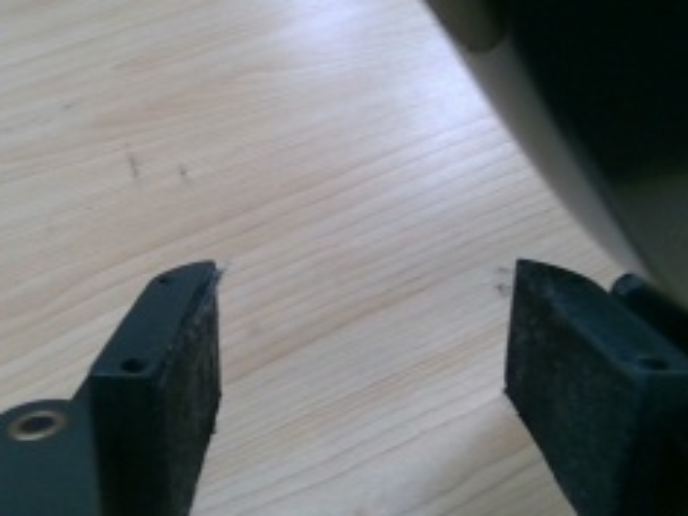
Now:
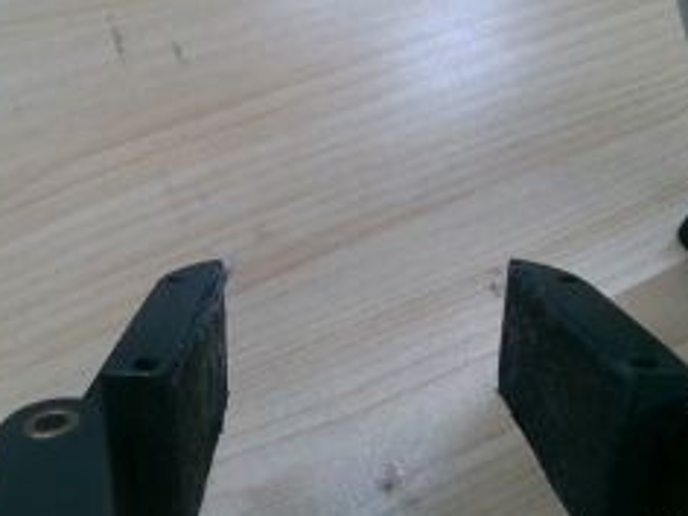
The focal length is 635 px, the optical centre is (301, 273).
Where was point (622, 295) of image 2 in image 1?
hidden
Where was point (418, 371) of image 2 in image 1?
[383, 441]
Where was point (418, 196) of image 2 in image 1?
[384, 291]
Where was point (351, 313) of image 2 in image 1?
[328, 393]
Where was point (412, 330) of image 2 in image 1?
[378, 406]
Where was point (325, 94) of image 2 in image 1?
[307, 205]
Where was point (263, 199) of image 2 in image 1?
[256, 299]
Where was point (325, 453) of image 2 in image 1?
[306, 512]
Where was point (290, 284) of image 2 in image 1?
[277, 370]
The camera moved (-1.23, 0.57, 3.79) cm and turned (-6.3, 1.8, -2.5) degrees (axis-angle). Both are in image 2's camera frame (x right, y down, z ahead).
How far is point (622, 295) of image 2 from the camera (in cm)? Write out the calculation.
Same point in image 1: hidden, so can't triangulate
Estimated depth ≈ 16.7 cm
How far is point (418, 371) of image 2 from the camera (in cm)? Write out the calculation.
Same point in image 1: (383, 441)
Lens distortion: small
With the camera's turn undone = (383, 441) rotated by (6.3, -1.8, 2.5) degrees = (355, 371)
Shift in x = 355 - 418 = -63 px
Pixels from centre = 355 - 301 = 54 px
Depth = (focal length * move right - pixels from centre * move ahead) / shift = (635 * (-1.23) - 54 * 3.79) / (-63) = (-781.05 - 204.66) / (-63) = -985.71 / (-63) = 15.6 cm
